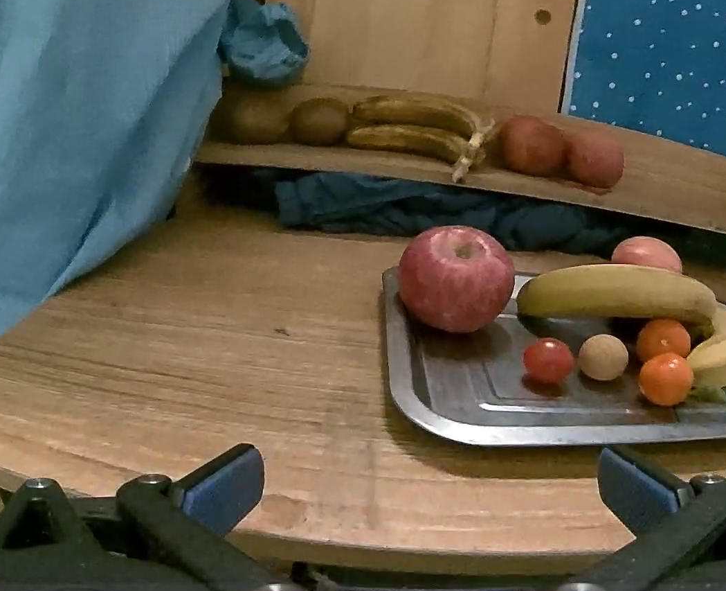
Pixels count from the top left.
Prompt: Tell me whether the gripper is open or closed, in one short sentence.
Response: The gripper is open.

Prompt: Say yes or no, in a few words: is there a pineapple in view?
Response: No, there isn't.

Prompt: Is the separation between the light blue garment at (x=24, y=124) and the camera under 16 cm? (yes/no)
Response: no

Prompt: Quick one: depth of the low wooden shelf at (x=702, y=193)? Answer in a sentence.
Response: Looking through the camera, the low wooden shelf at (x=702, y=193) is about 52.8 cm away.

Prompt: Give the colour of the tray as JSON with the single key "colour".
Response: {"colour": "silver"}

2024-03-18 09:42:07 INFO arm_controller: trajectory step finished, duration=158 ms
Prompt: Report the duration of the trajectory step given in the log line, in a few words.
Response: 158 ms

